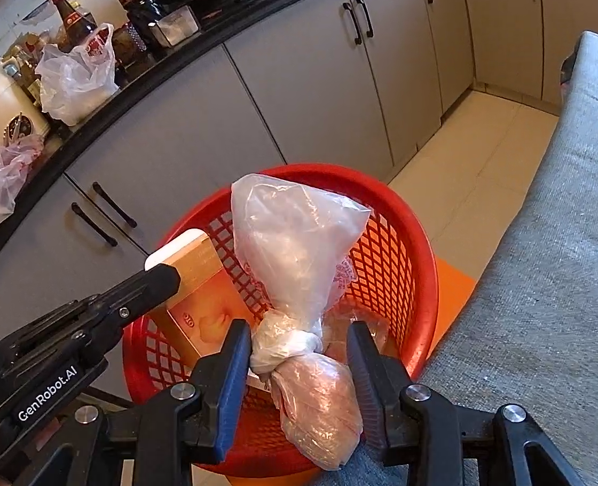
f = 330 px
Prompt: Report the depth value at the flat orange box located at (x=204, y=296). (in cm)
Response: 19.4cm

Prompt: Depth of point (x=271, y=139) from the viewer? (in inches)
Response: 29.0in

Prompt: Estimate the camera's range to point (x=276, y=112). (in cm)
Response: 71.2cm

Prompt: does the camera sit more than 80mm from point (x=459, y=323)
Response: Yes

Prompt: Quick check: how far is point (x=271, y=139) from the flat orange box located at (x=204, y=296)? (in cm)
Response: 60.8cm

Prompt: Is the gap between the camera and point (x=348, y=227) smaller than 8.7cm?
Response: No

